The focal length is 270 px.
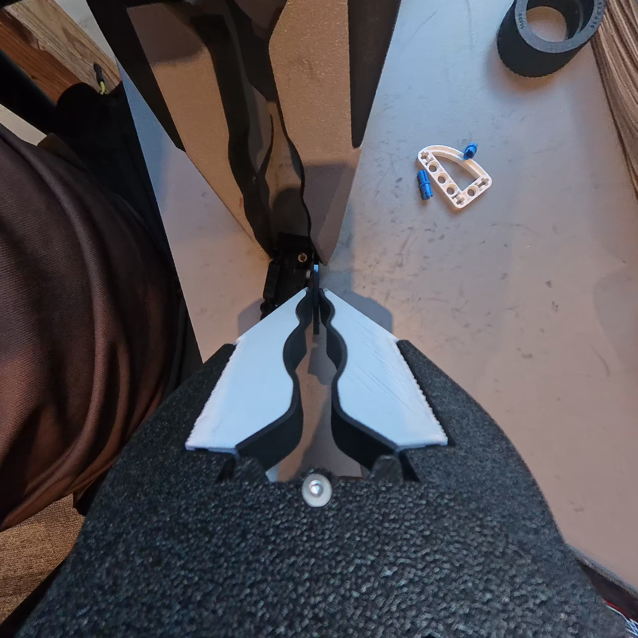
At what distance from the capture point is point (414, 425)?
2.69 inches

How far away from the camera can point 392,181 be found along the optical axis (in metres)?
0.16

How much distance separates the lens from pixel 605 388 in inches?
6.02

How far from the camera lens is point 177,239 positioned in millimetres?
167

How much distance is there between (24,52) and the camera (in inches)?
20.84

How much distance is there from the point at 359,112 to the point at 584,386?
18.8 cm

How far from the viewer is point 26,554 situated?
0.95 m

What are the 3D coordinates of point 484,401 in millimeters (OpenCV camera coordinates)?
(99, 49, 159)

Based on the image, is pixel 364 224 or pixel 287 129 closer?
pixel 287 129

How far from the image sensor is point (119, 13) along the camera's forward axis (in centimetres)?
8.4

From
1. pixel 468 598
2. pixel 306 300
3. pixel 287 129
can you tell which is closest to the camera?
pixel 468 598

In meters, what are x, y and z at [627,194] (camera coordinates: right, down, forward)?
(0.169, -0.068, 0.146)

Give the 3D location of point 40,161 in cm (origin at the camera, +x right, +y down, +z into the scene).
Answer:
(-20.2, -11.4, 19.5)

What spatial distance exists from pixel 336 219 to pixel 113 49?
96mm

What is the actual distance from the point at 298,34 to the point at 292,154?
0.273 ft

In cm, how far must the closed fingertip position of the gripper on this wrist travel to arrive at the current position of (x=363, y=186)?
6.9

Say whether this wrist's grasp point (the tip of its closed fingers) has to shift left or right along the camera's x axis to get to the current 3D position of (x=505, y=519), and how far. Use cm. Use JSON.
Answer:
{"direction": "right", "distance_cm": 3.6}

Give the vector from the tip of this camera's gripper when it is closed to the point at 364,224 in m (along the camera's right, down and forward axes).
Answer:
(0.027, -0.042, 0.006)

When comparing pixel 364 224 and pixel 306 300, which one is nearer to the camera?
pixel 306 300

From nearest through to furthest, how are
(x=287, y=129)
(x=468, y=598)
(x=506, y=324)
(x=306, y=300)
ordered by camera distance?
(x=468, y=598) < (x=287, y=129) < (x=306, y=300) < (x=506, y=324)

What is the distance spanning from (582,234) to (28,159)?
1.185 feet

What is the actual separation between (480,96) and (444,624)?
21.3cm

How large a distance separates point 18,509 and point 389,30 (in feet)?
1.11

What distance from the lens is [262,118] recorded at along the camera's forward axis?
5.48 inches

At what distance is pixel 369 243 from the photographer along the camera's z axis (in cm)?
15.9

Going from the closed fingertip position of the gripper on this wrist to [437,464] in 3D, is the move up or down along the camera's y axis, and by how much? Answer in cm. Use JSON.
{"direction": "down", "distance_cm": 4.7}
